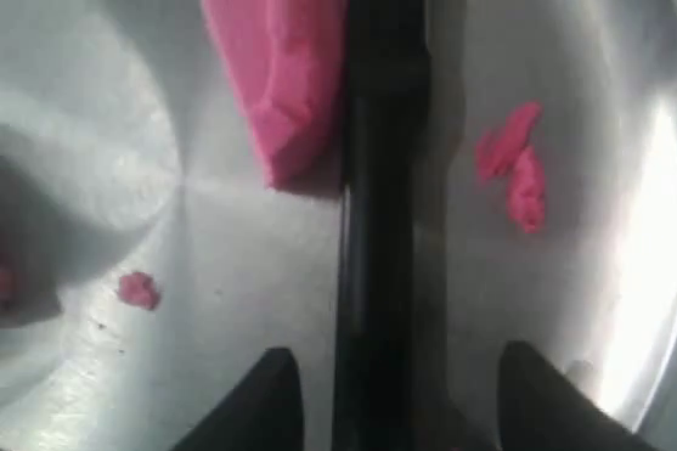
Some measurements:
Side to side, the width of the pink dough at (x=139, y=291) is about 11 millimetres.
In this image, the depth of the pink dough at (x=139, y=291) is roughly 163 millimetres.
